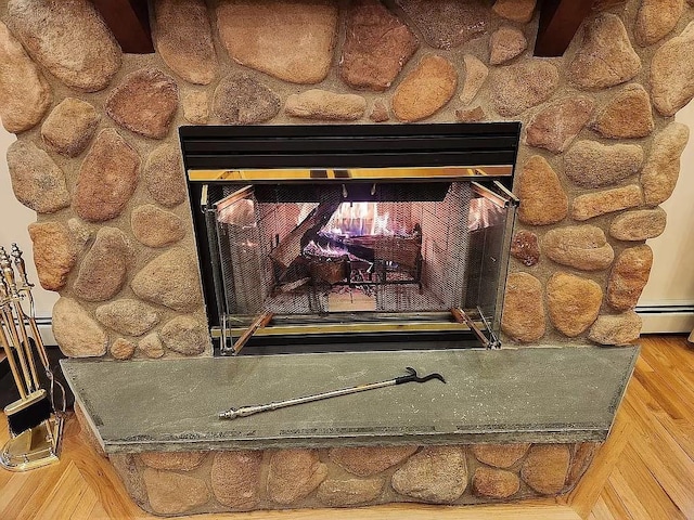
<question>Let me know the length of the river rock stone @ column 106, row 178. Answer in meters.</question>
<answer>0.259 m.</answer>
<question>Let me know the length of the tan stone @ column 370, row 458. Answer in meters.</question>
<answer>0.242 m.</answer>
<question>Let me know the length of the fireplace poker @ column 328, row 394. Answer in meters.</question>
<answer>0.637 m.</answer>
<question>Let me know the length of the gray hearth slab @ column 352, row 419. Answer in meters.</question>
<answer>1.591 m.</answer>
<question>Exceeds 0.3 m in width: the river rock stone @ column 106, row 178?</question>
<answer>no</answer>
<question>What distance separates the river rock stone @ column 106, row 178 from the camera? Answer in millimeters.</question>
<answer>It's 2053 mm away.</answer>
